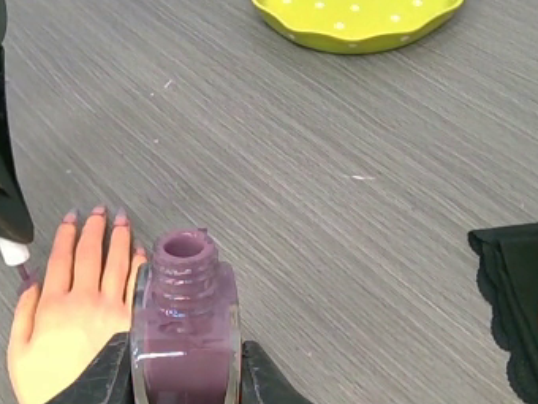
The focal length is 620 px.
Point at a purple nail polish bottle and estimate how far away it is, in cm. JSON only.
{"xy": [185, 330], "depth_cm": 11.2}
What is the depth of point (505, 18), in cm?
52.1
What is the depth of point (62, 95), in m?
0.536
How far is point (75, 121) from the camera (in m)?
0.517
